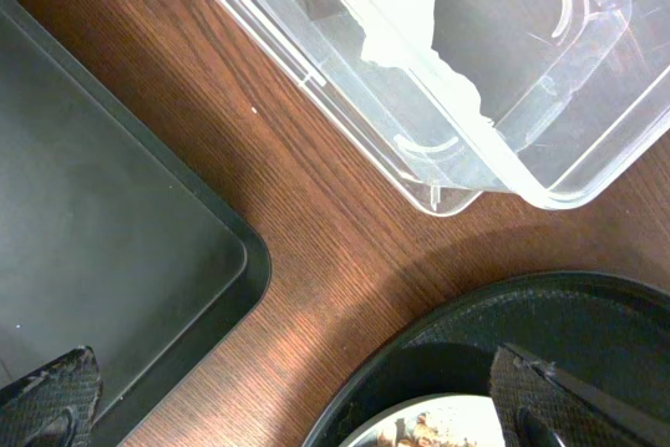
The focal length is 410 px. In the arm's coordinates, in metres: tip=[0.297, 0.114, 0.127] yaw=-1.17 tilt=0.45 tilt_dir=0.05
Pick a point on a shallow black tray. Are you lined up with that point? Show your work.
Shallow black tray: at (24, 198)
Spot straight below the gripper: (259, 276)
Error right in the image ≈ -0.122 m
Error up in the image ≈ 0.043 m
Image right, in the arm's axes = (cos(yaw), sin(yaw)) = (cos(-1.17), sin(-1.17)) = (0.390, -0.921)
Image up, in the arm's axes = (-sin(yaw), cos(yaw)) = (0.921, 0.390)
Move = error right * image right + error up * image up = -0.122 * (0.390, -0.921) + 0.043 * (0.921, 0.390) = (-0.008, 0.129) m
New position = tip + move = (0.297, 0.114) + (-0.008, 0.129) = (0.289, 0.243) m
Distance to move = sqrt((-0.008)^2 + 0.129^2) = 0.129 m
Lined up (within 0.02 m)? 0.129 >= 0.02, so no
